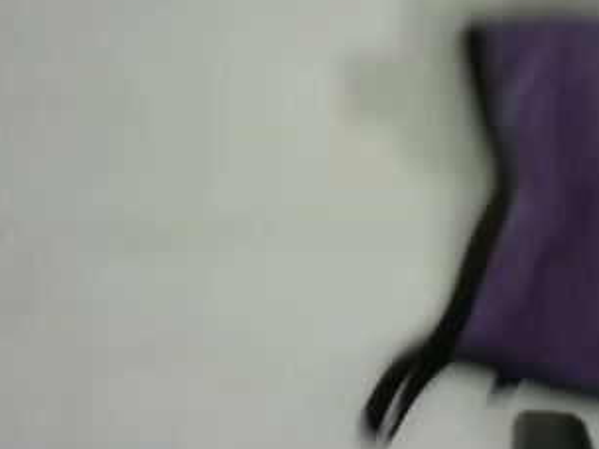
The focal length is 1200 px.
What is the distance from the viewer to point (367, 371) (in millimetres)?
429

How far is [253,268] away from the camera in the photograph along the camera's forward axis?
422 millimetres

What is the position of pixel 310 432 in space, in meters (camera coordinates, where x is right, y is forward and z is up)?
(0.004, 0.437, -0.075)

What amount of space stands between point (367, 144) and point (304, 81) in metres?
0.030

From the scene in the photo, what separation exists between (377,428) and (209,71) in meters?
0.141

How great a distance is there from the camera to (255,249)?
420 mm

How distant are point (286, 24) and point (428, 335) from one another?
0.120 m

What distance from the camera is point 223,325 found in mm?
428

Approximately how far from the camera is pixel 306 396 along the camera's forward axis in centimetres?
43.4

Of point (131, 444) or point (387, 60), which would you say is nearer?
point (387, 60)

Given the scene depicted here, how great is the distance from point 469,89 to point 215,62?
8.6cm

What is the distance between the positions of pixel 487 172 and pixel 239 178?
0.279 ft

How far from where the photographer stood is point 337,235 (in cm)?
41.6

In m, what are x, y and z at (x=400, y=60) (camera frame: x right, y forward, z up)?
(0.034, 0.398, 0.055)

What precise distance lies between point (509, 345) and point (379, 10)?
124 mm

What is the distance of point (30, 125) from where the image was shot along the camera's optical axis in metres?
0.412

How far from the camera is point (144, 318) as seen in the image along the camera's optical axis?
16.89 inches

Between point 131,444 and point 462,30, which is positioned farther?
point 131,444

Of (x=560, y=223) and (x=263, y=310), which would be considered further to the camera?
(x=263, y=310)

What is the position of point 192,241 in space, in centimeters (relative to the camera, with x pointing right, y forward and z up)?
(-3.7, 42.0, -0.6)

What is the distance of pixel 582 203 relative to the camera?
1.280ft
